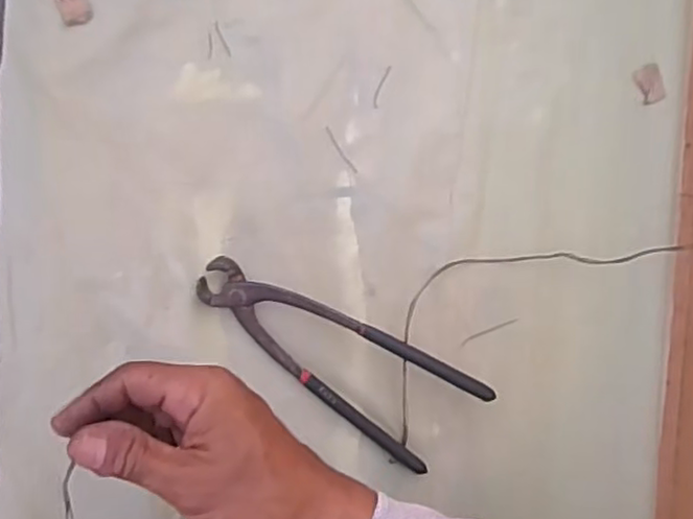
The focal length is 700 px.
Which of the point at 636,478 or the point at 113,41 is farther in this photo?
the point at 636,478

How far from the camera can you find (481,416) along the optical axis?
0.53 metres

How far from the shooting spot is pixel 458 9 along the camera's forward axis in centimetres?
53.5

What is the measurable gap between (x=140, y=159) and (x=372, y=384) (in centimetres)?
22.8

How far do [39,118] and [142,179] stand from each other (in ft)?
0.25

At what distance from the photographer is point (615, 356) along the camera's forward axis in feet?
1.80

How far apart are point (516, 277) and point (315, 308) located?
158mm

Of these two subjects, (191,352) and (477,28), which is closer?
(191,352)

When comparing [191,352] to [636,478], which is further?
[636,478]

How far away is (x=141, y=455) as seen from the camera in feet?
0.99

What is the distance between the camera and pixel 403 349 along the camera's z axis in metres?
0.49

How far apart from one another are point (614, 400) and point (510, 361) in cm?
9.4

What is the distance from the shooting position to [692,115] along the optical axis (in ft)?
2.68

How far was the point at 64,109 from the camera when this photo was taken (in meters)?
0.48

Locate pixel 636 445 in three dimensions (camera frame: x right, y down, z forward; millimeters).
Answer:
(232, 151, 549)

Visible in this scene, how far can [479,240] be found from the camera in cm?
52.4

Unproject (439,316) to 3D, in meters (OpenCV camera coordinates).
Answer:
(0.069, 0.045, 0.519)

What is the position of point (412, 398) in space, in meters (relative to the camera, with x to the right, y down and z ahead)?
(0.050, 0.107, 0.518)

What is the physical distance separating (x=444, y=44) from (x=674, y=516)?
57.2 cm

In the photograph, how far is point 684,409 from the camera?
77.6cm

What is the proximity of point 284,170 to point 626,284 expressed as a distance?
0.28 meters
